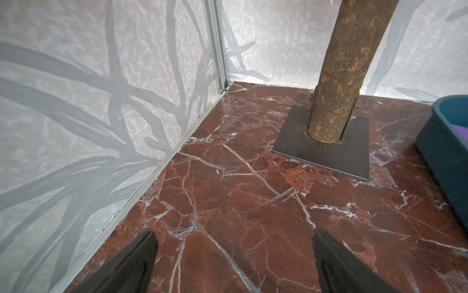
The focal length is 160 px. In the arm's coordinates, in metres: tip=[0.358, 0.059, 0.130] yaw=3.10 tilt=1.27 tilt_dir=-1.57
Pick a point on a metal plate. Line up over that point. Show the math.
Metal plate: at (343, 157)
Spot straight below the gripper: (245, 280)
Gap right in the image ≈ 0.168 m
Gap up in the image ≈ 0.145 m
Image right, in the arm's axes = (cos(yaw), sin(yaw)) = (cos(3.10), sin(3.10)) = (-0.999, 0.042)
Image up, in the arm's axes = (-sin(yaw), cos(yaw)) = (-0.042, -0.999)
Move = gap right × image right + gap up × image up = 0.168 × (-0.999, 0.042) + 0.145 × (-0.042, -0.999) = (-0.174, -0.138) m
Goal = tip + move = (0.358, 0.059) + (-0.174, -0.138) = (0.184, -0.079) m
Length of the move = √((-0.174)² + (-0.138)²) = 0.222 m
Lined up before moving (within 0.02 m)? 0.222 ≥ 0.02, so no
